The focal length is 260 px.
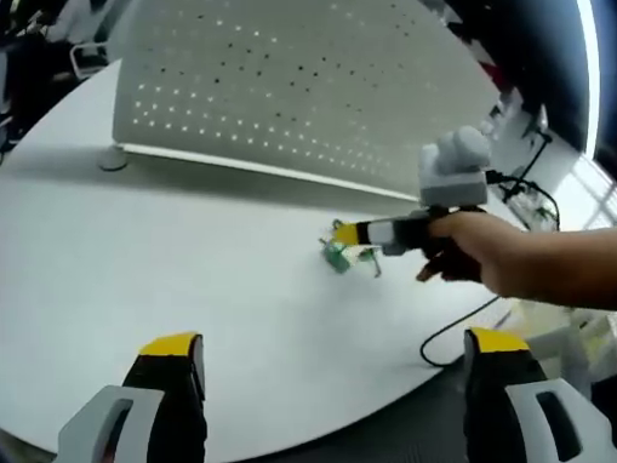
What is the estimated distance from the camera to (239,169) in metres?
0.395

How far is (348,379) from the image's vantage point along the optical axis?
0.218m

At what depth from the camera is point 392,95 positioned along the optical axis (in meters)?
0.378

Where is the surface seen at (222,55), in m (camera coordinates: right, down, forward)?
(-0.115, -0.219, 0.258)

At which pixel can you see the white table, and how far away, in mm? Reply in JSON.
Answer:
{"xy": [158, 245], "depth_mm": 236}

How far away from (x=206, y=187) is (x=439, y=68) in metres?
0.441

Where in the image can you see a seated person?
[67,9]

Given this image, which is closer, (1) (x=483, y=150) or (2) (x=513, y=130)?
(1) (x=483, y=150)

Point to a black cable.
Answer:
(461, 320)

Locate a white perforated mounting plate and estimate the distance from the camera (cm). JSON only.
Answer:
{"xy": [267, 51], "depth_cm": 27.3}

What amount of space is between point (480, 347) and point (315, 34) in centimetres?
37.0

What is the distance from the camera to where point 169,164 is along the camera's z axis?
32.8cm

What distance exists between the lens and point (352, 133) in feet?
1.376

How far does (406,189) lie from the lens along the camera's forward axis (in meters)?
0.589

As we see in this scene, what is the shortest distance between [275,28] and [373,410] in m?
0.445

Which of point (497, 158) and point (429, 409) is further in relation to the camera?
point (497, 158)

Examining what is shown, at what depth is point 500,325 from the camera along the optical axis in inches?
14.97

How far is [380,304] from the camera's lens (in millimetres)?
310

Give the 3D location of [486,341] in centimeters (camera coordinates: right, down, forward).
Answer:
(7.1, 4.7, 8.0)

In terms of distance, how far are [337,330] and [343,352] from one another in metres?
0.026

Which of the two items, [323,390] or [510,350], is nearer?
[510,350]
